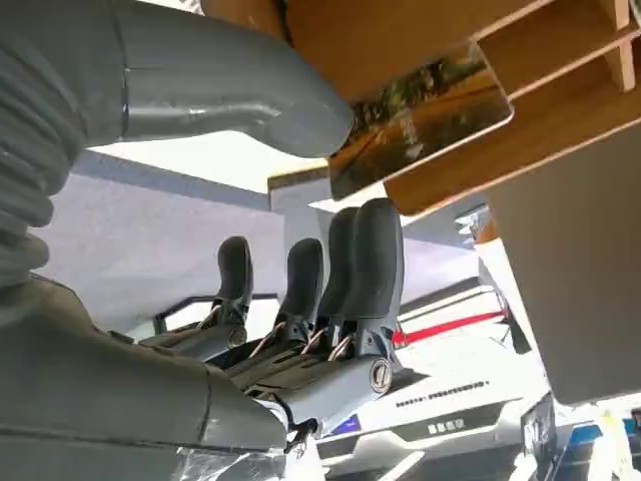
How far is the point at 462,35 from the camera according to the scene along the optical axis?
4.79 inches

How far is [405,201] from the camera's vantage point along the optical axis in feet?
0.580

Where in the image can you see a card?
(418,114)

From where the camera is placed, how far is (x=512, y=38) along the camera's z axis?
14.0cm

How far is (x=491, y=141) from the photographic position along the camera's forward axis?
0.546 ft

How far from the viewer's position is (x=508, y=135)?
163 mm
